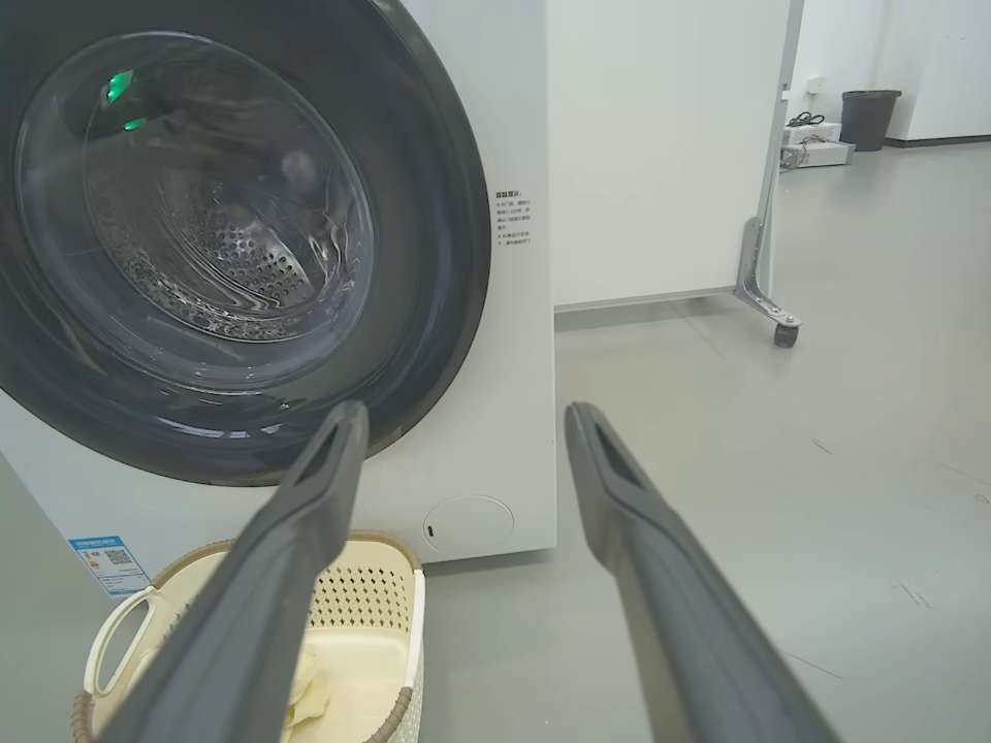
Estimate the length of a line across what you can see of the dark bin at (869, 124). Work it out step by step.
True span ≈ 27.4 cm
Edges: (867, 150), (872, 91)
Span in pixels = √((872 − 867)² + (150 − 91)²) = 59 px
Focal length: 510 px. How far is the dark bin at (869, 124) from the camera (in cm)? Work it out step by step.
Distance = focal length × true span ÷ span in pixels = 510 × 27.4 ÷ 59 = 236.8 cm
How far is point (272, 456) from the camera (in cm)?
49.1
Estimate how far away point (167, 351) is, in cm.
50.2
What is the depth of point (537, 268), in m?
0.447
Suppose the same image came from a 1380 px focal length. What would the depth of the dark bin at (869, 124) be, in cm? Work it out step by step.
Distance = focal length × true span ÷ span in pixels = 1380 × 27.4 ÷ 59 = 640.9 cm
